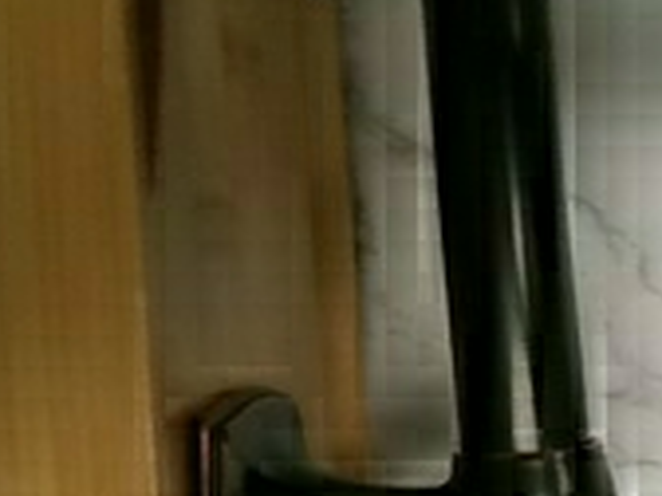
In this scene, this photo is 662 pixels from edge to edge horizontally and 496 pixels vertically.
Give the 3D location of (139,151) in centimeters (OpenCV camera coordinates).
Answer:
(-2.7, -1.4, 17.2)

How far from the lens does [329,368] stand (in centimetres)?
26.9

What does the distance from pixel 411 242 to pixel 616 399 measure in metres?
0.061

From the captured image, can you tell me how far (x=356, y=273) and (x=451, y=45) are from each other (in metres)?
0.106

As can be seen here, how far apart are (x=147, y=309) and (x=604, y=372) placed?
14.4cm

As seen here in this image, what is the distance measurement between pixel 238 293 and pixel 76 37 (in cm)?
6.3

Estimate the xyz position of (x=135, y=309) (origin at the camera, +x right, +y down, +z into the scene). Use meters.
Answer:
(-0.027, 0.008, 0.168)

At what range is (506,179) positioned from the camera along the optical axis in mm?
197

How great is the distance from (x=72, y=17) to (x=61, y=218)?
28 mm

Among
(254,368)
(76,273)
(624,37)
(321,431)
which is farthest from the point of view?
(624,37)

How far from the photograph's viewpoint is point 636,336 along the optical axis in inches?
10.99

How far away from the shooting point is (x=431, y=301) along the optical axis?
292mm

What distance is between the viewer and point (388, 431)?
29.4 centimetres

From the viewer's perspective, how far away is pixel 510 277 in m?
0.196

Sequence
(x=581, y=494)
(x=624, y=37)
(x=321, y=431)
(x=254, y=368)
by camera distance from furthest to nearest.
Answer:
(x=624, y=37) > (x=321, y=431) > (x=254, y=368) > (x=581, y=494)

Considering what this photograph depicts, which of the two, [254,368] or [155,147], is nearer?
[155,147]

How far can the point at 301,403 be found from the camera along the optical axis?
0.246 metres

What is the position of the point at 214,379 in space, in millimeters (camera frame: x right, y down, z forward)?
(-19, 22, 203)

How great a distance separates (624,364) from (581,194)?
0.041 meters

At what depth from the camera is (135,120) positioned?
0.171 metres

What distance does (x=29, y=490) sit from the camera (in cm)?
17.1

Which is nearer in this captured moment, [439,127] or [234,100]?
[439,127]
